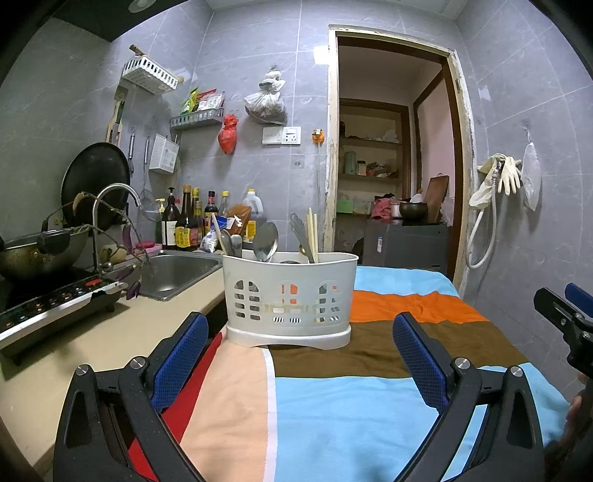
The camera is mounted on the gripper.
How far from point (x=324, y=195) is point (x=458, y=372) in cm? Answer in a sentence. It's about 96.0 centimeters.
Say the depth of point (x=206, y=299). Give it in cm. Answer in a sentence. I'd say 43.4 centimeters.
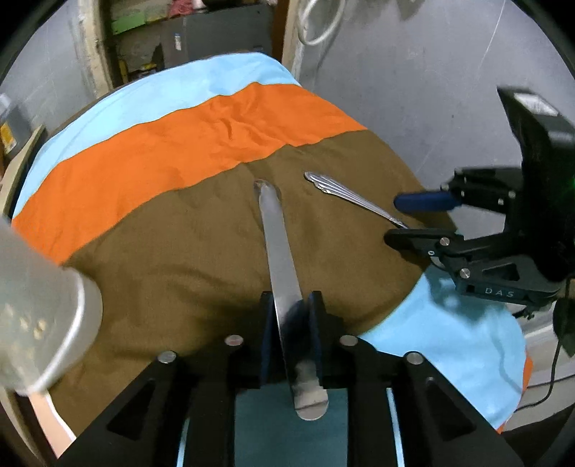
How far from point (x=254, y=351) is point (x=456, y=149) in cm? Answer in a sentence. It's about 74.0 centimeters.
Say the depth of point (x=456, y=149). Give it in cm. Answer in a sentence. I'd say 48.3 centimeters.
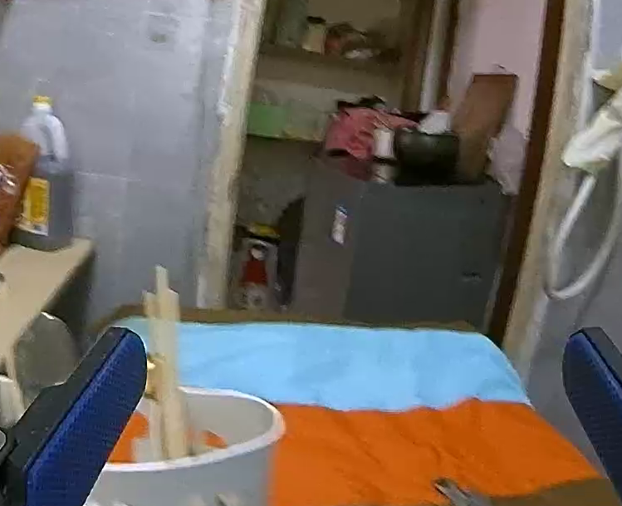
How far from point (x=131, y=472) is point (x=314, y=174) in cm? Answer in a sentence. It's about 156.9 centimeters.
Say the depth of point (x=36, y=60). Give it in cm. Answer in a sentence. I'd say 77.9 centimeters.
